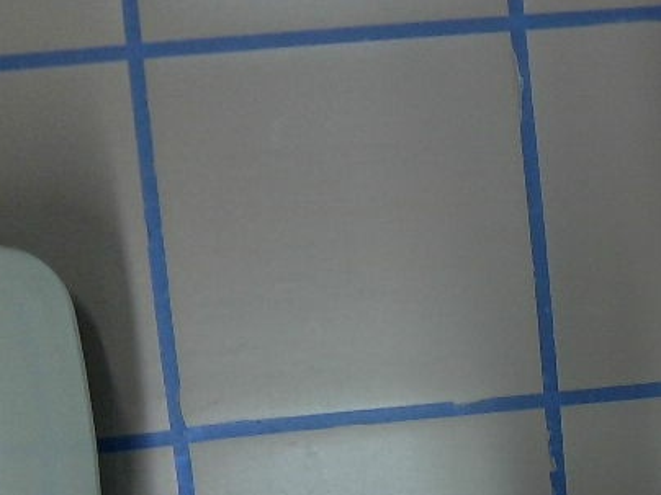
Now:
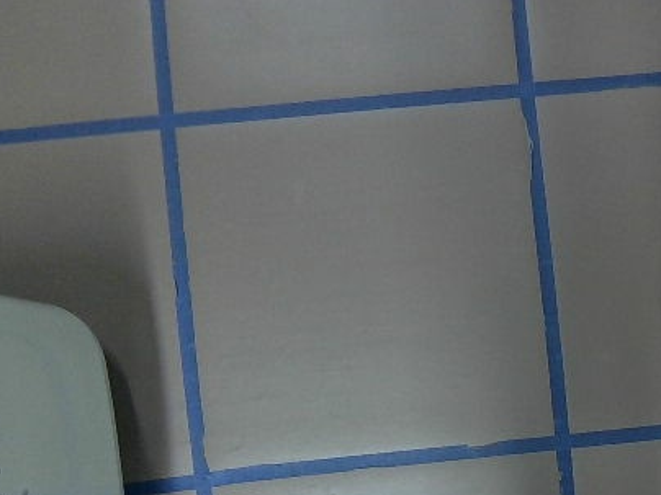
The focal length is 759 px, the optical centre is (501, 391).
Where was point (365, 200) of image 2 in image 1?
[347, 142]
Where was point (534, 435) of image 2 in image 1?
[522, 392]
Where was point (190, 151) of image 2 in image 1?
[160, 84]
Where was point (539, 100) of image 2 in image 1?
[530, 34]
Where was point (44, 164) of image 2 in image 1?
[4, 99]
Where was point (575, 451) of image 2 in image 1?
[564, 409]
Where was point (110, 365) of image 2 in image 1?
[79, 315]
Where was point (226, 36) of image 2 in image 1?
out of view
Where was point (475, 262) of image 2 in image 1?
[463, 210]
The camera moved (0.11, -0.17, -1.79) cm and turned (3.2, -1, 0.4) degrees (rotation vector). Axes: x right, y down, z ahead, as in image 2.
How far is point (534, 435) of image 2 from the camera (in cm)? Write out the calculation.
In image 1: (522, 392)
Lens distortion: small
With the camera's turn undone = (522, 392) rotated by (-3.2, 1, -0.4) degrees = (535, 434)
Parallax in x = 535 - 534 = 1 px, too small to triangulate
Depth by eye ~ 50.8 cm
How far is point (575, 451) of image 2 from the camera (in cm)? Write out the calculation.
In image 1: (564, 409)
Lens distortion: small
With the camera's turn undone = (564, 409) rotated by (-3.2, 1, -0.4) degrees = (578, 451)
Parallax in x = 578 - 575 = 3 px, too small to triangulate
Depth by eye ~ 50.9 cm
